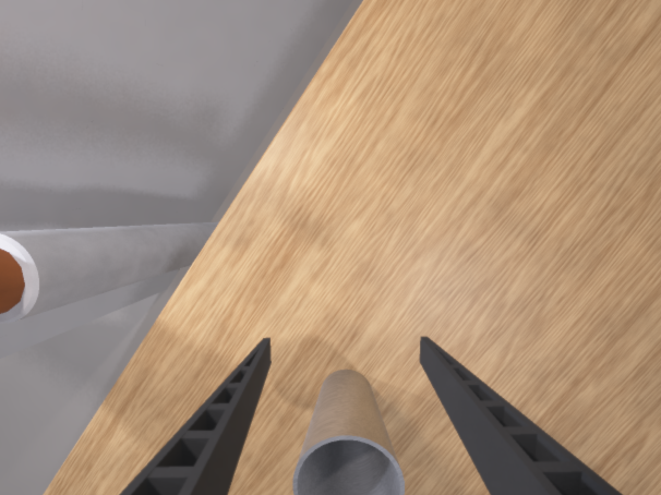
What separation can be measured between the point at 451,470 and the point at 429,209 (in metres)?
0.270

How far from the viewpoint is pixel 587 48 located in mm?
230

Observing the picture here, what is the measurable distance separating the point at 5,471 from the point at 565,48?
222.2 cm

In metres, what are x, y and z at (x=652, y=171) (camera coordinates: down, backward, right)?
(-0.068, -0.239, 0.290)

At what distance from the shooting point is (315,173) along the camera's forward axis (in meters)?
0.253

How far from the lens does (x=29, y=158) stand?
37.5cm

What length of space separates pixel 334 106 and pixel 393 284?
0.577ft

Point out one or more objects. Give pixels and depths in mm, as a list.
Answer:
- cup (347, 460): 233 mm

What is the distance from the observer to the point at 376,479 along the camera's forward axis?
0.209 m

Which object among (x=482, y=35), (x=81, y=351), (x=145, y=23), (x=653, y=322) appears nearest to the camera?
(x=482, y=35)

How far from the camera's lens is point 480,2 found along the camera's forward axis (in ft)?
0.754

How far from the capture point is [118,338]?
1.106 m

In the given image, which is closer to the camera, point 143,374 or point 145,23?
point 143,374

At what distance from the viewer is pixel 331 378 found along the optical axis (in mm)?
263

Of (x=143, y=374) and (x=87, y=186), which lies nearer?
(x=143, y=374)

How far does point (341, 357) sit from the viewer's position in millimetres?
272

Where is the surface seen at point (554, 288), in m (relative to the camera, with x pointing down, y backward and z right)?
(0.039, -0.255, 0.214)

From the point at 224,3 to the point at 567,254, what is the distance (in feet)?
2.168
